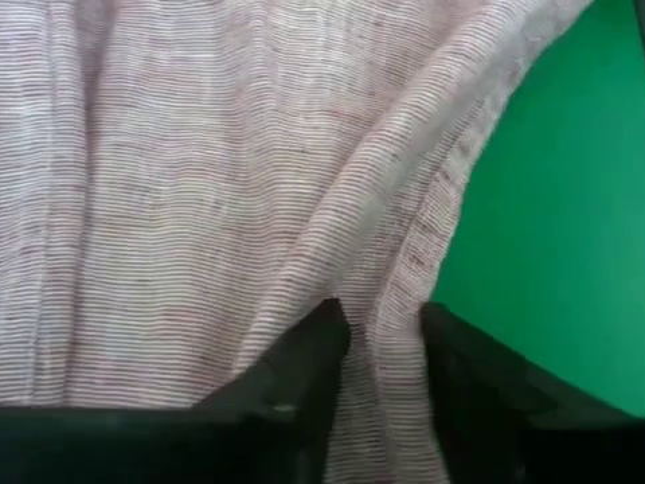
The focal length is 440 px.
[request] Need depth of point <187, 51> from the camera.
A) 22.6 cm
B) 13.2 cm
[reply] B
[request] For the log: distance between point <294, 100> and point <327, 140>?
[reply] 1.6 cm
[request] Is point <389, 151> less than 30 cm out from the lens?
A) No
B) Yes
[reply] B
